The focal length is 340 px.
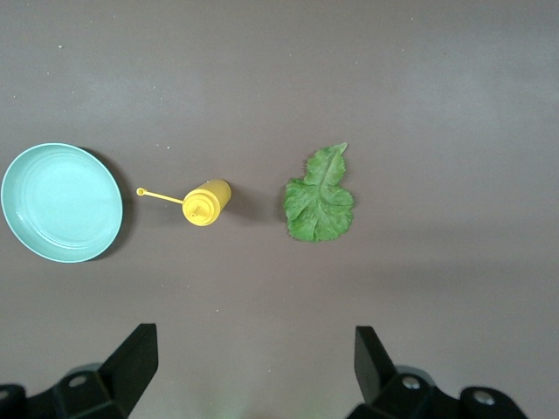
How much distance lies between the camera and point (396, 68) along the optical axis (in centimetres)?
52.3

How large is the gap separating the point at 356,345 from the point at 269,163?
436mm

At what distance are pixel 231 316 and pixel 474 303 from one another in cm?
43.2

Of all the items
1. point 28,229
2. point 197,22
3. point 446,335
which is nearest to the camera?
point 197,22

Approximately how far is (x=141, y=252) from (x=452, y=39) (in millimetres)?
610

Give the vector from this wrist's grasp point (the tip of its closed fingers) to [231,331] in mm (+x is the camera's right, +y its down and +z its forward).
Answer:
(-81, 158, 447)

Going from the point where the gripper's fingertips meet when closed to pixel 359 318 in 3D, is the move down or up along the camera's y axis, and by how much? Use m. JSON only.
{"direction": "down", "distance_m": 0.132}

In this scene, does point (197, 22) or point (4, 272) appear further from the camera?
point (4, 272)

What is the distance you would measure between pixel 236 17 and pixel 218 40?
4.3 centimetres

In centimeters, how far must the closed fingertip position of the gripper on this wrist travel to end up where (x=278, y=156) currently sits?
41.5

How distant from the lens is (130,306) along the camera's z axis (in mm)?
605

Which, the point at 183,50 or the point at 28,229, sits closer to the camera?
the point at 183,50

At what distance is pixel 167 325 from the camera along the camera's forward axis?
0.61 metres

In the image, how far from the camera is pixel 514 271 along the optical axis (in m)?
0.58

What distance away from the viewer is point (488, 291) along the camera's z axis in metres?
0.59

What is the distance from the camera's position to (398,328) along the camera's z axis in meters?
0.60

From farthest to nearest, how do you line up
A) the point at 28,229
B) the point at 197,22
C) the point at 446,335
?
1. the point at 446,335
2. the point at 28,229
3. the point at 197,22

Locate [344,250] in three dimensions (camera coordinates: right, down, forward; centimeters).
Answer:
(10.7, 6.7, 57.9)

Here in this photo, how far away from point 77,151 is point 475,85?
640 millimetres

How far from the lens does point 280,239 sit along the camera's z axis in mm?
578

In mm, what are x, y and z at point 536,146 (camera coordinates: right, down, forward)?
(412, -105, 541)

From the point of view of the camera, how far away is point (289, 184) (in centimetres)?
55.1

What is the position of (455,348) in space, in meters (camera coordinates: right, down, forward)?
(0.316, 0.251, 0.611)

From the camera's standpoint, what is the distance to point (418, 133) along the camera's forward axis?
1.775 ft

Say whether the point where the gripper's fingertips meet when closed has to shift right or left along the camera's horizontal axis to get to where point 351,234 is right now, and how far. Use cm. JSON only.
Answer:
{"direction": "right", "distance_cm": 12.9}

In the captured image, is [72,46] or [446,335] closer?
[72,46]

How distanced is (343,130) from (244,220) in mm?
219
